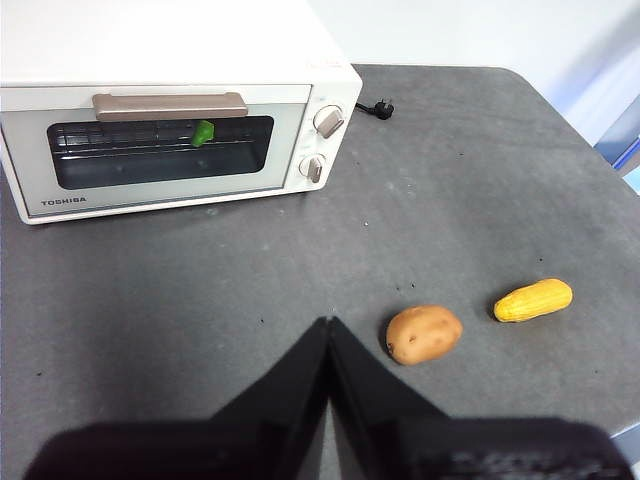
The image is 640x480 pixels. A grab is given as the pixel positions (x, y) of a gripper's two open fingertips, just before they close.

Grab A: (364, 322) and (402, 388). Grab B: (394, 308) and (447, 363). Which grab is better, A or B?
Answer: B

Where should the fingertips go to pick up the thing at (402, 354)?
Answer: [[410, 305], [434, 368]]

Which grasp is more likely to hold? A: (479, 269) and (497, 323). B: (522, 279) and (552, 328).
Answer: B

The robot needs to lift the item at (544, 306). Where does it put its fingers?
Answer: [[513, 288], [538, 325]]

